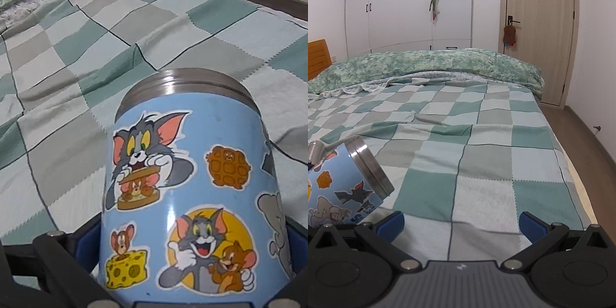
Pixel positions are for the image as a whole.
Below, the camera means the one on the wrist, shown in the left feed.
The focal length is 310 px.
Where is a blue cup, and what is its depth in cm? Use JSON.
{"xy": [192, 197], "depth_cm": 10.0}
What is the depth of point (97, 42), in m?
0.51
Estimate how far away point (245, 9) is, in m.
0.47
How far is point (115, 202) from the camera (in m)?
0.11
